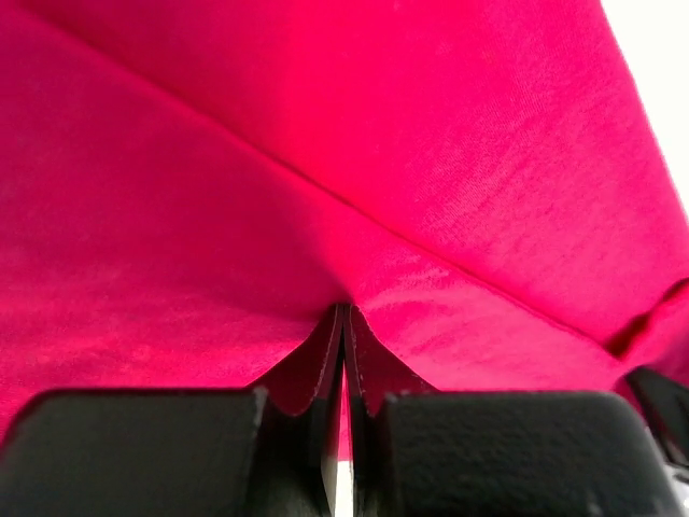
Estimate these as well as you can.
[request] How far back from the lens is point (x=559, y=411)? Reply in plain English.
[reply] Close to 3.0 cm.
[request] Determine whether point (x=491, y=271) or point (x=249, y=100) is closer to the camera. Reply in plain English.
[reply] Should be point (x=249, y=100).
[request] i need the depth for point (x=512, y=343)
Reply in plain English.
[reply] Roughly 20.9 cm.
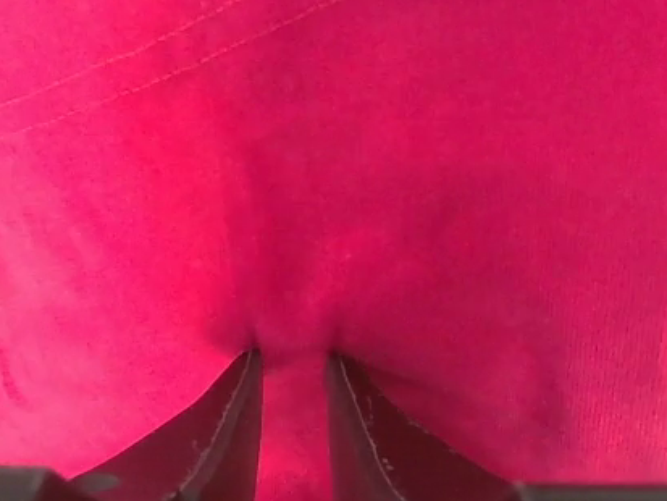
[request] How far back from the lens is point (x=149, y=378)? Reply in plain English.
[reply] Close to 15.7 cm.
[request] Determine whether point (x=606, y=15) or point (x=357, y=440) is closer to the camera. Reply in plain English.
[reply] Should be point (x=357, y=440).
[request] i need the depth for point (x=270, y=259)
Reply in plain English.
[reply] Roughly 14.1 cm.
